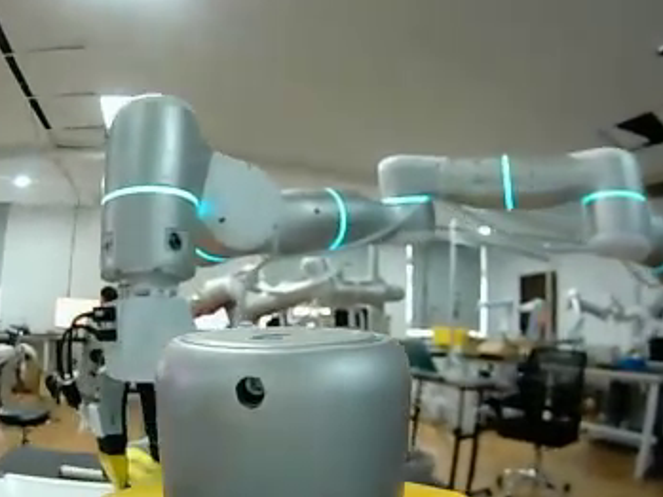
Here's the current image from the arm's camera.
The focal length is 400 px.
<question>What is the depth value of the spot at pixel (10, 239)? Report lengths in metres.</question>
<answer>3.597</answer>
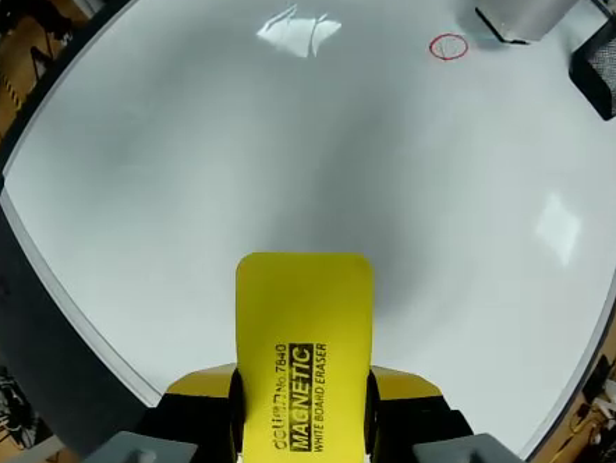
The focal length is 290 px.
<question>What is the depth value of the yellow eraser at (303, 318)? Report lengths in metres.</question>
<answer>0.089</answer>
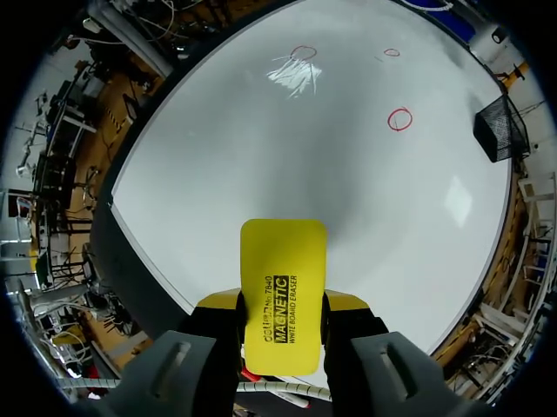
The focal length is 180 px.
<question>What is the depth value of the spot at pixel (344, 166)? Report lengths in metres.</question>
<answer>0.176</answer>
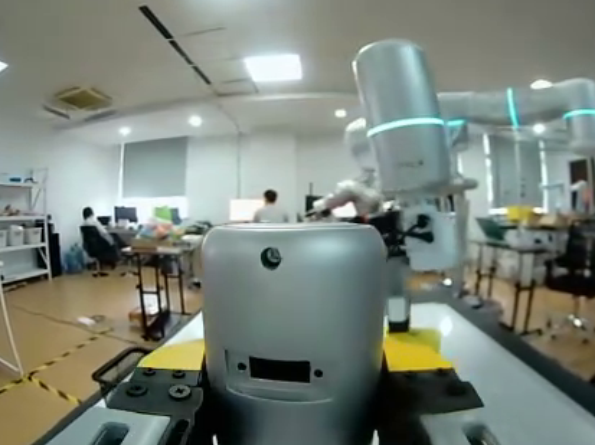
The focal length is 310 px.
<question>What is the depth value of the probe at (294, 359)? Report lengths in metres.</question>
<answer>0.068</answer>
